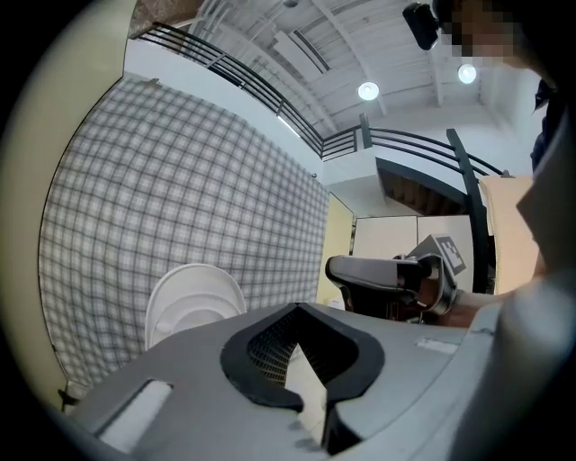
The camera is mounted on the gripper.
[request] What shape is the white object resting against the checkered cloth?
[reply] It is round, like a plate or shallow bowl.
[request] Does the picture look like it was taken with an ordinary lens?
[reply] No, it has a strongly curved fisheye look with dark corners.
[request] please estimate depth for the surface at <356, 190>
I need it in meters. A rough figure will do.
[reply] Approx. 2.5 meters
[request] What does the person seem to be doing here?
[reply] Possibly handling tableware with a hand-held gripper
